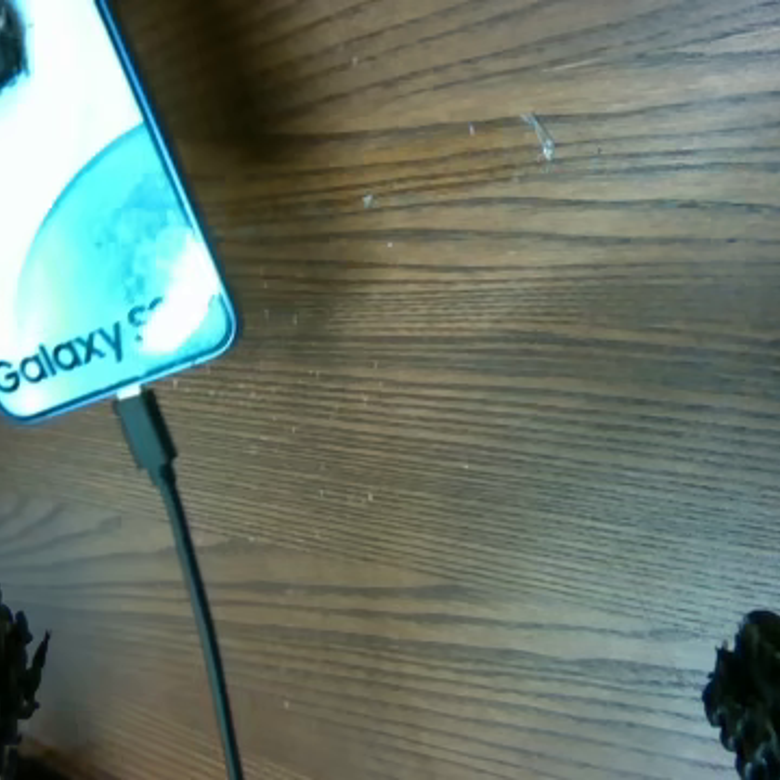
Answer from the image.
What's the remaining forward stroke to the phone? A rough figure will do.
0.11 m
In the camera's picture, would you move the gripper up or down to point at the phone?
up
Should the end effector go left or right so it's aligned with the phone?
left
